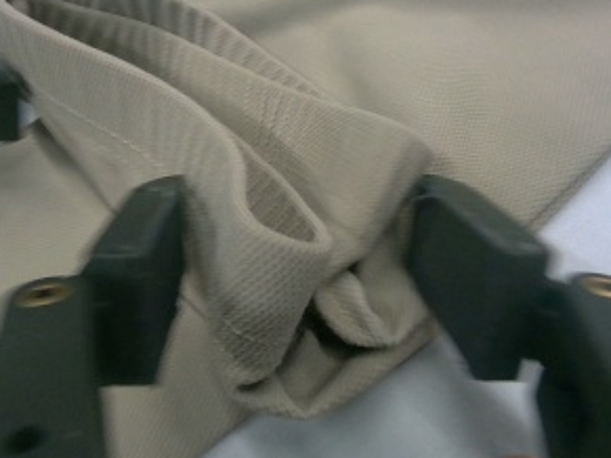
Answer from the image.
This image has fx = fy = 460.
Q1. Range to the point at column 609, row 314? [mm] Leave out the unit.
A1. 67

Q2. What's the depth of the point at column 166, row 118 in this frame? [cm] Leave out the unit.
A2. 10.2

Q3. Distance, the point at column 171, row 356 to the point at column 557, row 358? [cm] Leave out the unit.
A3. 7.3

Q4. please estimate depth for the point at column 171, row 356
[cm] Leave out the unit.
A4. 10.0

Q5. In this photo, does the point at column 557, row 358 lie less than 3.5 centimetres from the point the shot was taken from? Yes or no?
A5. No.

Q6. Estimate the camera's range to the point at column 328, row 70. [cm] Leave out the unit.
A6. 14.1

